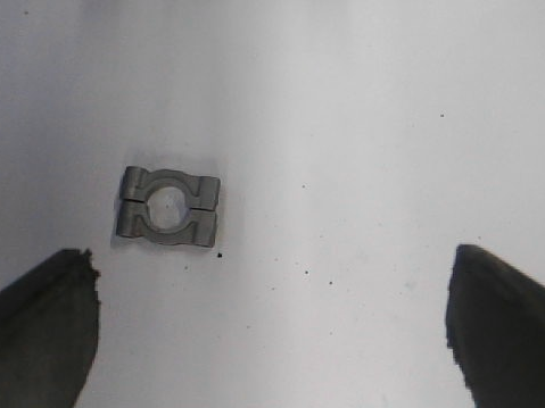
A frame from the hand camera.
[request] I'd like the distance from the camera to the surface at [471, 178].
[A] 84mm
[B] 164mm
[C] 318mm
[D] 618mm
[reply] C
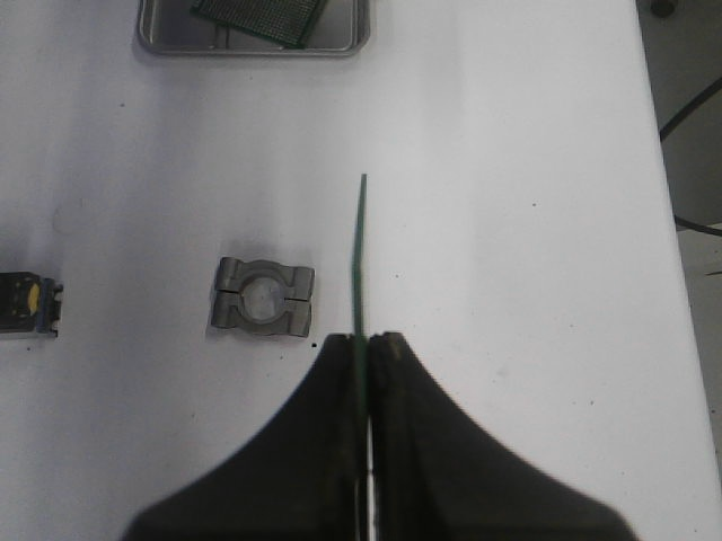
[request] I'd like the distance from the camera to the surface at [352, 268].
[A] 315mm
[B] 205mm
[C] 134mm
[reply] A
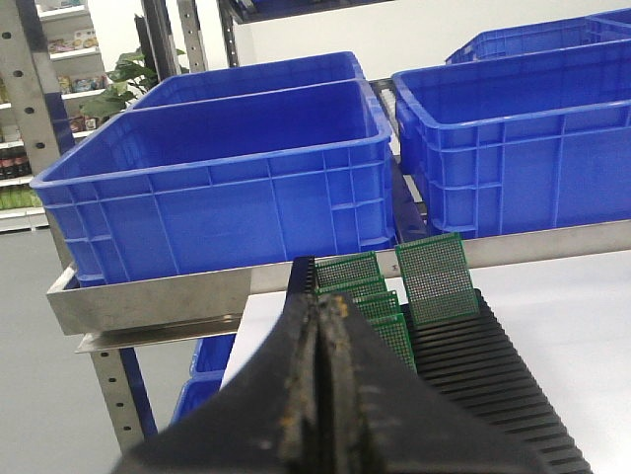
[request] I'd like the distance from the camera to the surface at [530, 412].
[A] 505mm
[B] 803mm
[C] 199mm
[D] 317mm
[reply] D
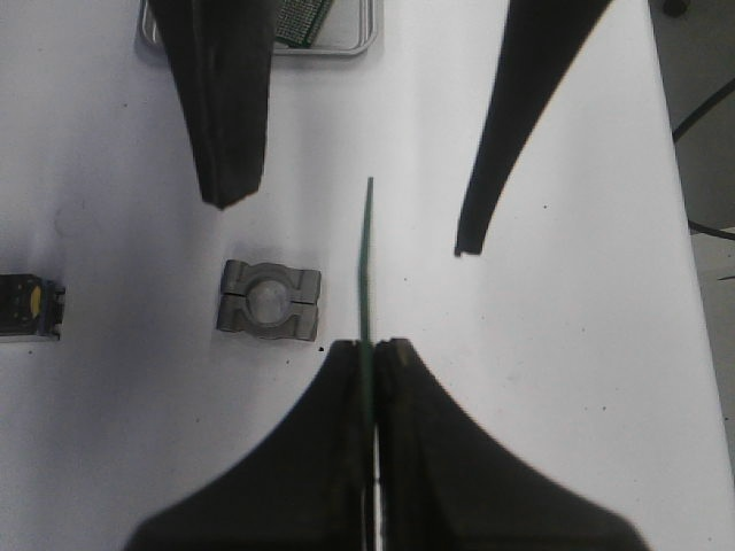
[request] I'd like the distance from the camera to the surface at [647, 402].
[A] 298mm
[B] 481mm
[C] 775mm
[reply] A
